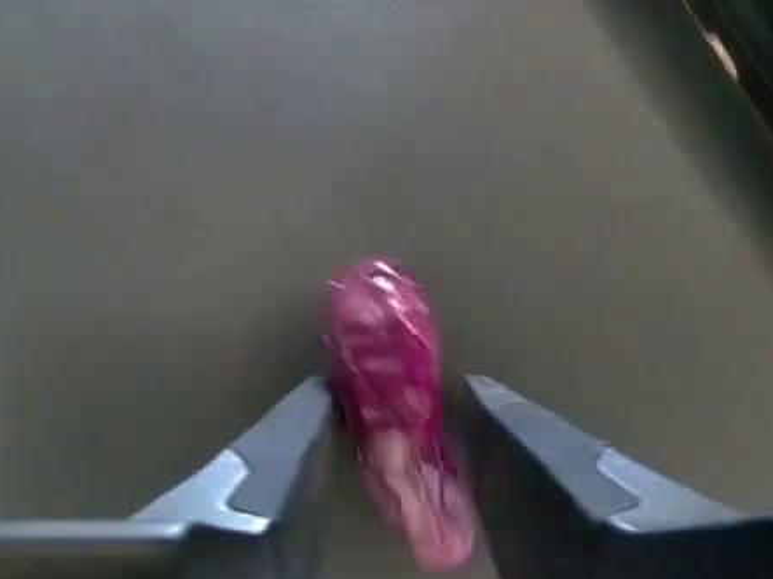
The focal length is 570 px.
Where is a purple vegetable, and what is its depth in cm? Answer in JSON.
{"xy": [398, 419], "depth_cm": 9.5}
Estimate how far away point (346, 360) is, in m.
0.096
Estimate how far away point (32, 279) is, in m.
0.115
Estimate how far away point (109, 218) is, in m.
0.116
